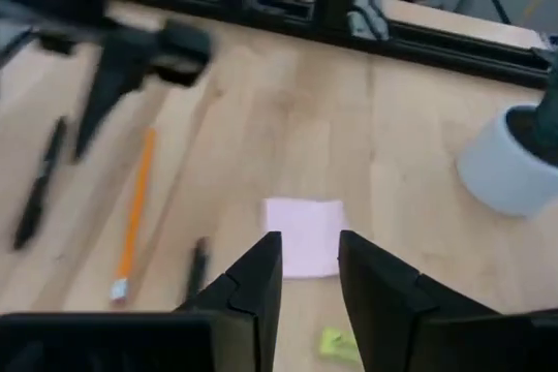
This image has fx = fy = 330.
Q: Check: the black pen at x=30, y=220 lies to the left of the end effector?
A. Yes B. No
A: A. Yes
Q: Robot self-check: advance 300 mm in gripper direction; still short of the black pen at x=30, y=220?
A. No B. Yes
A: A. No
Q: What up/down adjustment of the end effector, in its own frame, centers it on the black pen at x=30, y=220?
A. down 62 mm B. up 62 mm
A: A. down 62 mm
